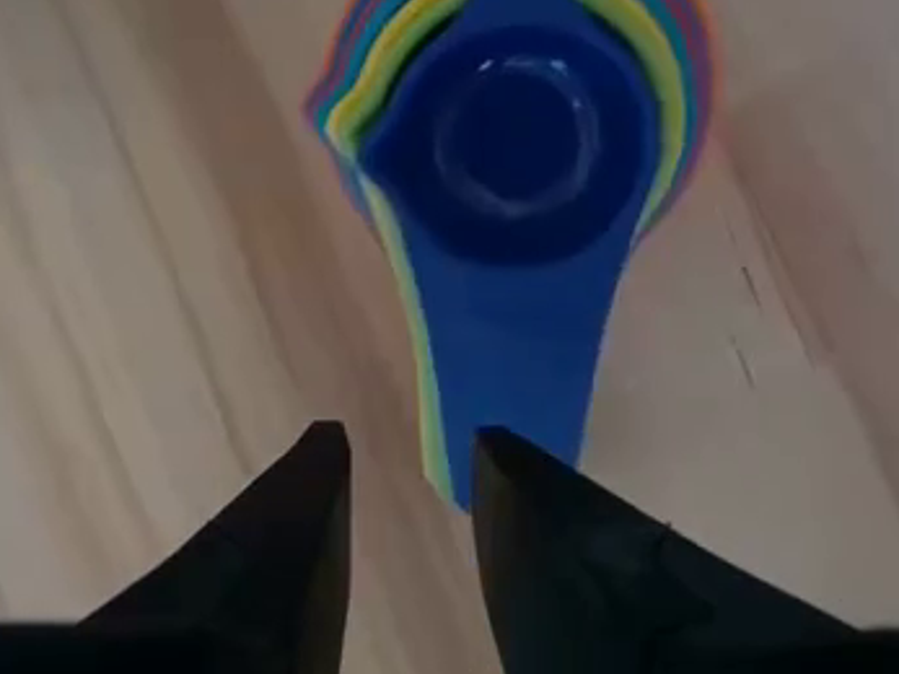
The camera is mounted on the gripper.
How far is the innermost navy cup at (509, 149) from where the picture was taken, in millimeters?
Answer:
168 millimeters from the camera.
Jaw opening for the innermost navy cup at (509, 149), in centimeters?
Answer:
Probably around 5.1 centimeters.
